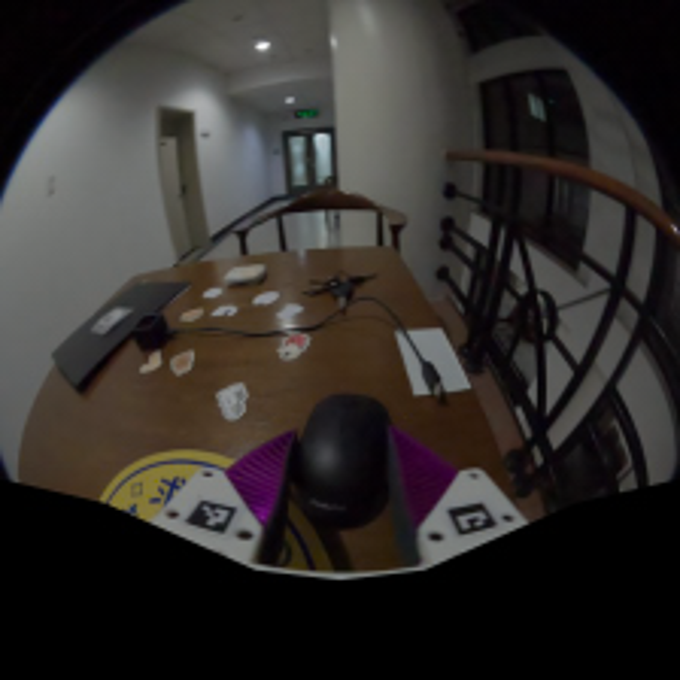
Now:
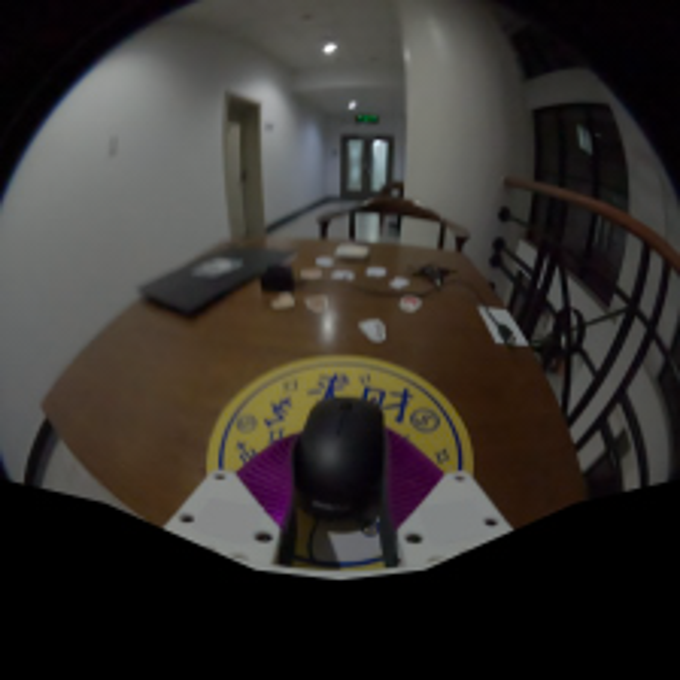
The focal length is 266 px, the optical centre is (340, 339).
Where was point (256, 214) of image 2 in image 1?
[199, 226]
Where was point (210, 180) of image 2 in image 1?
[147, 200]
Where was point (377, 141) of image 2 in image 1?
[319, 134]
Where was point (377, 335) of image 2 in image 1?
[236, 408]
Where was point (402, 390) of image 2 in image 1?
hidden
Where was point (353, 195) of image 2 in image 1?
[299, 192]
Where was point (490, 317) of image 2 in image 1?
[412, 349]
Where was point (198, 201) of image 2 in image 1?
[137, 225]
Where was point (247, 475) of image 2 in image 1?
on the gripper
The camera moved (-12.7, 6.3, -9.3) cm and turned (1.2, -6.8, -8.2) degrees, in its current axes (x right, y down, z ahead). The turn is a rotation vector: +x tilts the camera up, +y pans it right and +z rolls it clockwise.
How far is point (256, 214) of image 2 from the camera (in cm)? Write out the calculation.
Same point in image 1: (199, 226)
Lens distortion: too large to triangulate
Depth ≈ 340.7 cm
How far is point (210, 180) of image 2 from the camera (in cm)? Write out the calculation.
Same point in image 1: (147, 200)
Lens distortion: too large to triangulate
Depth ≈ 207.8 cm
